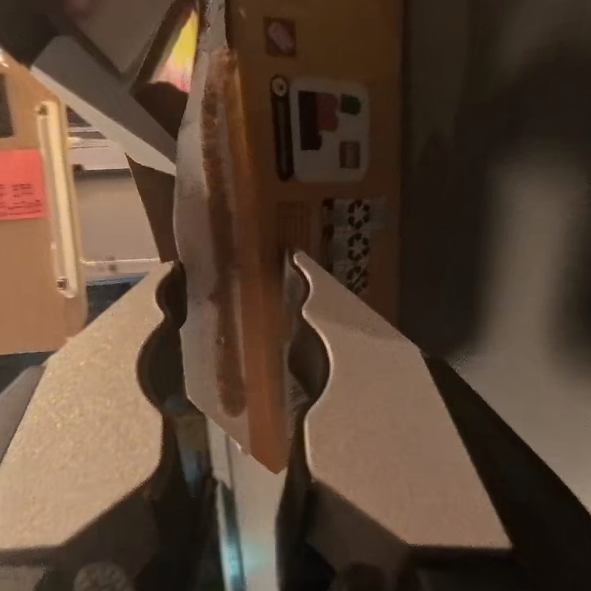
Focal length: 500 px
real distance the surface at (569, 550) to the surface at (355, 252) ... 11.0 centimetres
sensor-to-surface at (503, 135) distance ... 13.3 centimetres
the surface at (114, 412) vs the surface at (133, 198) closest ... The surface at (114, 412)
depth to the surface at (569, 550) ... 6.7 centimetres
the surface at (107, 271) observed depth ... 303.7 centimetres
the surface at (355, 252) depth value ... 16.6 centimetres
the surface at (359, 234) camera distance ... 16.5 centimetres
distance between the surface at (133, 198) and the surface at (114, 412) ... 450.2 centimetres
